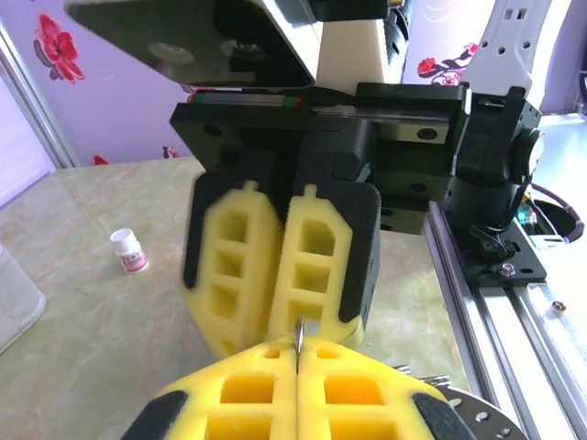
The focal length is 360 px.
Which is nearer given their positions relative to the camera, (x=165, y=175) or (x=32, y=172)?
(x=165, y=175)

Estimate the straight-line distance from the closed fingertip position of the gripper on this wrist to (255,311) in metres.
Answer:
0.020

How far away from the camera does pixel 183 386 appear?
66mm

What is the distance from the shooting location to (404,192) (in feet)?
0.448

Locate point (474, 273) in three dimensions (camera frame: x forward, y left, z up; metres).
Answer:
(0.349, -0.176, -0.053)

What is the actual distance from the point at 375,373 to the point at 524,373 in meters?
0.269

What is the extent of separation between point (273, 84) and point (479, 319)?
0.983ft

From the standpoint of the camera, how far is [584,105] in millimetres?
612

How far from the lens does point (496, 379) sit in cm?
27.0

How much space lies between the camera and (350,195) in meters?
0.104

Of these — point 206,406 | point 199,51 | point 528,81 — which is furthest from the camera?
point 528,81

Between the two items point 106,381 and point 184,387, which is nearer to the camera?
point 184,387

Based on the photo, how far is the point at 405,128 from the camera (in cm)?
11.3

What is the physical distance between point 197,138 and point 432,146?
0.082 m

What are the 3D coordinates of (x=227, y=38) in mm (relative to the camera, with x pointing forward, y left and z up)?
(79, 14, 40)

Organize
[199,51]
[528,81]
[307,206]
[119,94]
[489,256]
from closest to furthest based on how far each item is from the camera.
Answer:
[199,51] → [307,206] → [528,81] → [489,256] → [119,94]

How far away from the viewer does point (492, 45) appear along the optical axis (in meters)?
0.316

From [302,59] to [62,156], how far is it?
864 millimetres

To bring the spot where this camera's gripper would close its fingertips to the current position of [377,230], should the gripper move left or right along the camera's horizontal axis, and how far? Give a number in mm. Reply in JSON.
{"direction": "right", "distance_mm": 24}

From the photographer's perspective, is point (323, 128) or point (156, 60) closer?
point (156, 60)

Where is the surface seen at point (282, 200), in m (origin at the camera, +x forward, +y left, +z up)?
(0.126, 0.004, 0.007)

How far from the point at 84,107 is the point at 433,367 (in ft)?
2.585

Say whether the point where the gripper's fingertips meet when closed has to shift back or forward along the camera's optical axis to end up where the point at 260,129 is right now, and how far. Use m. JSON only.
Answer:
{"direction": "forward", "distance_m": 0.022}

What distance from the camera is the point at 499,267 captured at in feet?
1.140

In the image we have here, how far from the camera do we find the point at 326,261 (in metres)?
0.103

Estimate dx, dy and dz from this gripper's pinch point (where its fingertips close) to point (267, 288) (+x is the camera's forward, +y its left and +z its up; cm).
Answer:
(2.1, 1.0, 0.8)

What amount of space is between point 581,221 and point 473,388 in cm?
24.7
